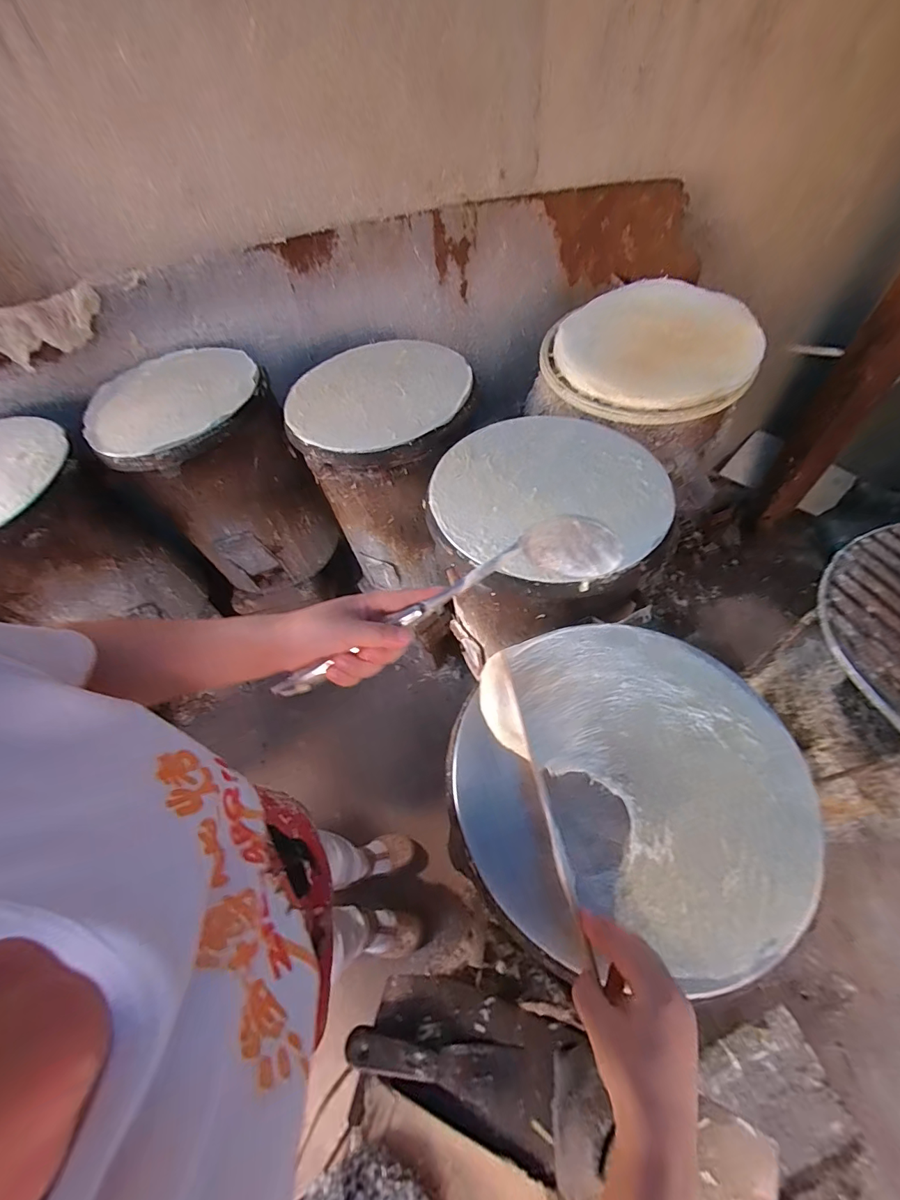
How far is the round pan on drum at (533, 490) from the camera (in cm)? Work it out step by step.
Edge pixels: (427, 495), (675, 501)
Physical size ≈ 39.7 cm
Apparent size = √((675 − 427)² + (501 − 495)²) = 248 px
Focal length ≈ 440 px
Distance from the camera = focal length × physical size / apparent size = 440 × 39.7 / 248 = 70.4 cm
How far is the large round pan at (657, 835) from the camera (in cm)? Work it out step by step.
Edge pixels: (453, 811), (821, 813)
Physical size ≈ 41.0 cm
Apparent size = √((821 − 453)² + (813 − 811)²) = 368 px
Distance from the camera = focal length × physical size / apparent size = 440 × 41.0 / 368 = 49.0 cm
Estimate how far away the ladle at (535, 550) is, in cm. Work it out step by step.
Edge pixels: (274, 686), (620, 549)
Physical size ≈ 34.5 cm
Apparent size = √((620 − 274)² + (686 − 549)²) = 372 px
Distance from the camera = focal length × physical size / apparent size = 440 × 34.5 / 372 = 40.8 cm
